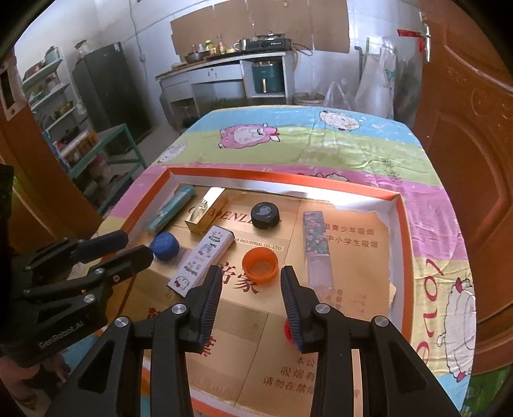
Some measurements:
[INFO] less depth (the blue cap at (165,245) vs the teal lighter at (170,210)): blue cap
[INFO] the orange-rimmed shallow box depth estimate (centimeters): 14.5
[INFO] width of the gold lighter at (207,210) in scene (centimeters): 2.5
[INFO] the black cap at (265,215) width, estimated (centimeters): 2.9
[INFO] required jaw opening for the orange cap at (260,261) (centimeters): 3.1
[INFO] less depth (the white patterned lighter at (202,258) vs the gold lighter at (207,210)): white patterned lighter
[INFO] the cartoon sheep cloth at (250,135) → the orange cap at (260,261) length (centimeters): 26.7
